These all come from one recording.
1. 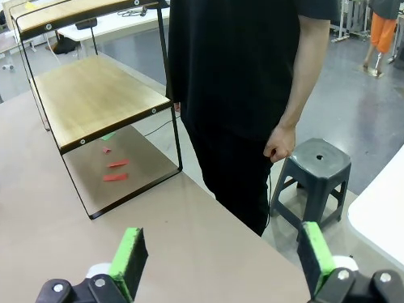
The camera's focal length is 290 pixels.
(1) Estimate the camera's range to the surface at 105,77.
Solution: about 0.61 m
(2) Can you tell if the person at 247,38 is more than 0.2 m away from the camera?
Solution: yes
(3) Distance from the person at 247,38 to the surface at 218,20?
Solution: about 0.07 m
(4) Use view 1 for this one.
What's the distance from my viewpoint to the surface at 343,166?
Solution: about 1.19 m
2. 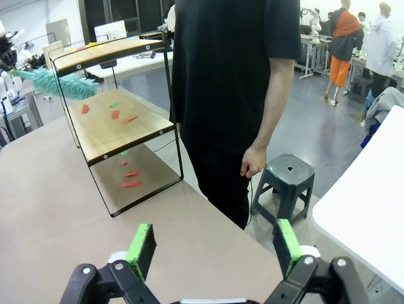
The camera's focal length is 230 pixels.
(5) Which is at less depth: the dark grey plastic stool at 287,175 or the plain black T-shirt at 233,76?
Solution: the plain black T-shirt
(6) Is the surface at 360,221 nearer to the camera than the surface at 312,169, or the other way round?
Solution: the surface at 360,221
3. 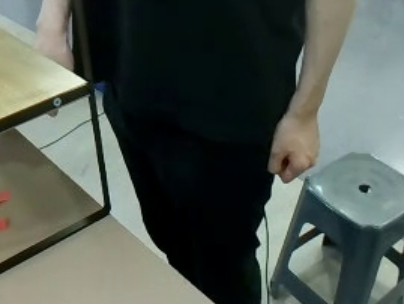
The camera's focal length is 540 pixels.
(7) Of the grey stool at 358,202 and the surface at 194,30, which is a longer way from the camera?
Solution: the grey stool at 358,202
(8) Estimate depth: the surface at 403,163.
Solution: about 2.04 m
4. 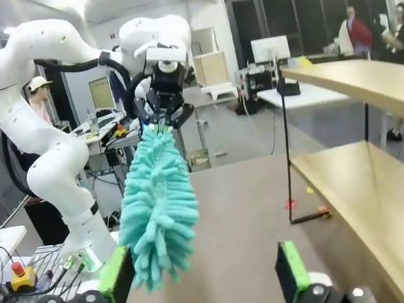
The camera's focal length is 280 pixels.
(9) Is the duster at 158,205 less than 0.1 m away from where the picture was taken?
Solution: no
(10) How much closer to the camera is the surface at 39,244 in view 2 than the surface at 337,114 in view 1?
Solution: 1.83 m
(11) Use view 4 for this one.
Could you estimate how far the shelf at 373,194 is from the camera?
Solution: about 0.37 m
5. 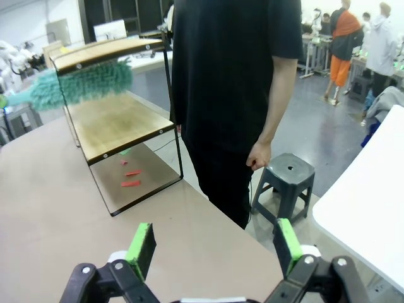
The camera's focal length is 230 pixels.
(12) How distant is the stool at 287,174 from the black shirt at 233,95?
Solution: about 0.82 m
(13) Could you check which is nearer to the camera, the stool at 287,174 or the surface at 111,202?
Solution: the surface at 111,202
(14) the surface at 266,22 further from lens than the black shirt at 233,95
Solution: no
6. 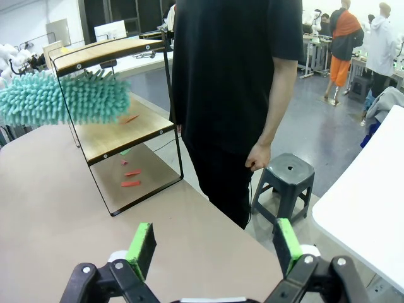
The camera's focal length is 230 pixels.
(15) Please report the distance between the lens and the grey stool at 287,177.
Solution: about 1.19 m
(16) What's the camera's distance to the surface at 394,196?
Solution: about 0.46 m
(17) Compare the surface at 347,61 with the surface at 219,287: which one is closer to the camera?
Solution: the surface at 219,287
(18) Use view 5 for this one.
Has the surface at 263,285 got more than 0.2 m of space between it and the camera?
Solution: yes
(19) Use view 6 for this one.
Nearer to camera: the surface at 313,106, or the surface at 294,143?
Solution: the surface at 294,143
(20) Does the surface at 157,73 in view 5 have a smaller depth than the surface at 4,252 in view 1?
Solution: no
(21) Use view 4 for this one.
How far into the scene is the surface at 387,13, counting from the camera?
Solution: about 4.86 m
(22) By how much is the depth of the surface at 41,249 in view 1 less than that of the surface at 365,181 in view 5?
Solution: 0.08 m
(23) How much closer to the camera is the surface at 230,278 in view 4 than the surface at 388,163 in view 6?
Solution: 0.09 m
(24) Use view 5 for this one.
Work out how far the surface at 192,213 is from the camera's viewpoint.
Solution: about 0.49 m
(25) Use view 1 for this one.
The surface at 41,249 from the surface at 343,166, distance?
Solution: about 1.18 m
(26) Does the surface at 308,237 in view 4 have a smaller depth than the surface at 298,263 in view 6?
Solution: no
